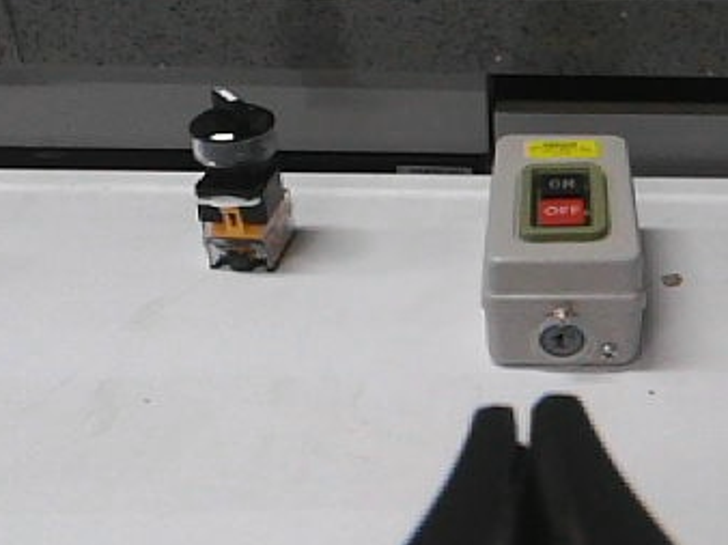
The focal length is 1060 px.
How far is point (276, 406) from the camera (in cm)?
37.9
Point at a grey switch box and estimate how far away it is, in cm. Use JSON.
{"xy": [561, 259], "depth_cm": 37.0}
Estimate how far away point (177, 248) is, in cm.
47.2
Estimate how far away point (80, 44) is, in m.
0.499
